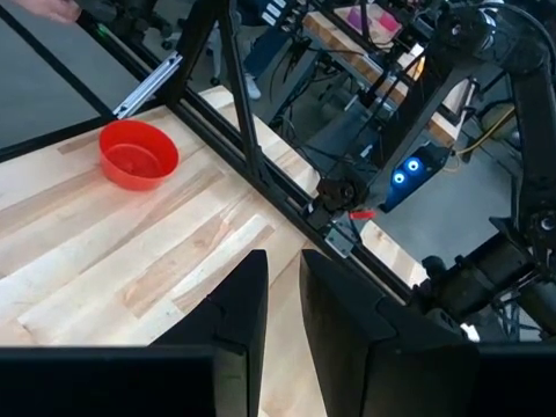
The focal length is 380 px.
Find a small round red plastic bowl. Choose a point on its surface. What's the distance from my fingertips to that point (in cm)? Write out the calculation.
Where the fingertips would meet: at (292, 272), depth ≈ 10.9 cm
Small round red plastic bowl: at (139, 156), depth ≈ 60.7 cm
Forward = object depth − fingertip depth = 60.7 − 10.9 = 49.8 cm
Right of the fingertips ≈ -19.9 cm
Down from the fingertips ≈ -10.1 cm
Total distance = √(forward² + right² + down²) = √(49.8² + (-19.9)² + (-10.1)²) = 54.6 cm
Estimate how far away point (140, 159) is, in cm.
60.5
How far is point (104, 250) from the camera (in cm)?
48.8
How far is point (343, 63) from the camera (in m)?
1.528
